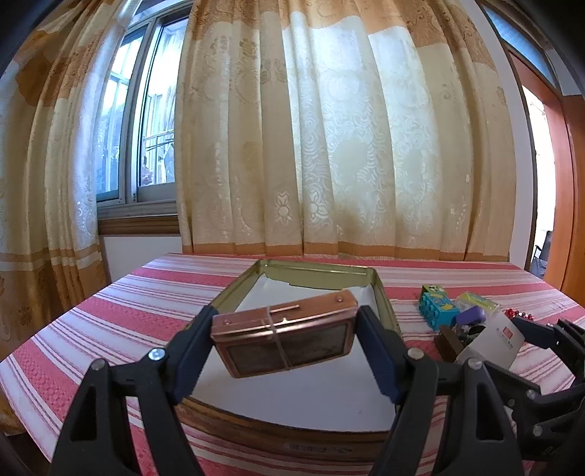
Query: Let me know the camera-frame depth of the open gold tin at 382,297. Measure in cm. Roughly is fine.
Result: 26 cm
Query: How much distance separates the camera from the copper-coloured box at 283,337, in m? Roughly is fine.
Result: 0.10 m
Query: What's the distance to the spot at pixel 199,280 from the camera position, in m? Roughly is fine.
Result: 0.42 m
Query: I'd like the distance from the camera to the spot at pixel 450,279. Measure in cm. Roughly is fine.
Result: 42 cm
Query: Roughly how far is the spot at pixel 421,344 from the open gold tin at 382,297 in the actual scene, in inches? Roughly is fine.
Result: 3 in
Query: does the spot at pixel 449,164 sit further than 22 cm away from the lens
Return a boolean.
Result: true
